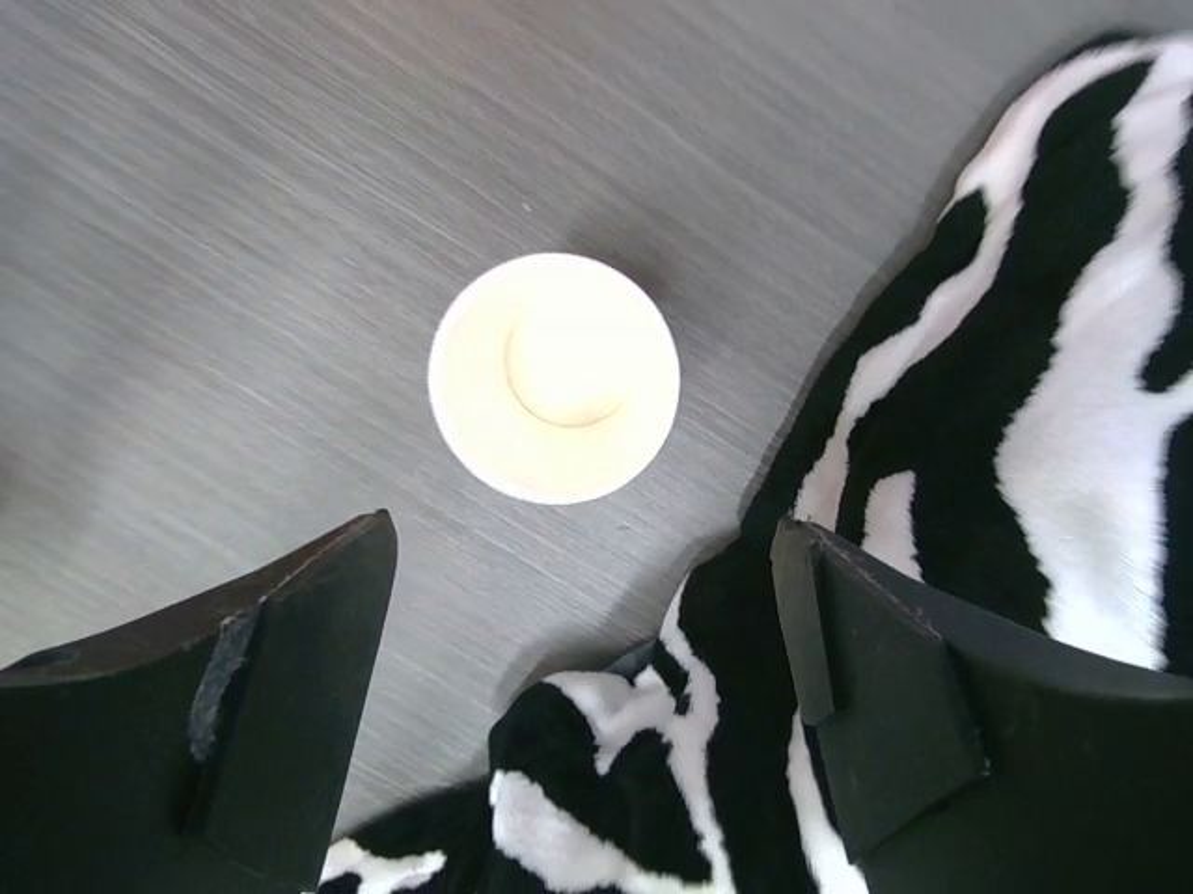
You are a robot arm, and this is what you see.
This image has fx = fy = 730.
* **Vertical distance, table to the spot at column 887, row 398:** 48mm.
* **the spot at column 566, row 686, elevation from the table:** 33mm.
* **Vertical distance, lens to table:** 360mm.
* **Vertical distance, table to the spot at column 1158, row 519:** 144mm.
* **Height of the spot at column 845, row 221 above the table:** 0mm.
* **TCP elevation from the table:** 217mm.
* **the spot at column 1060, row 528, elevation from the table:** 134mm.
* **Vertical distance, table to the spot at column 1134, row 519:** 142mm.
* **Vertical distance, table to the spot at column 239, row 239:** 0mm.
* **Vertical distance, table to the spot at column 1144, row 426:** 130mm.
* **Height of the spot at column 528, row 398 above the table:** 16mm.
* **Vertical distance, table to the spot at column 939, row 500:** 107mm.
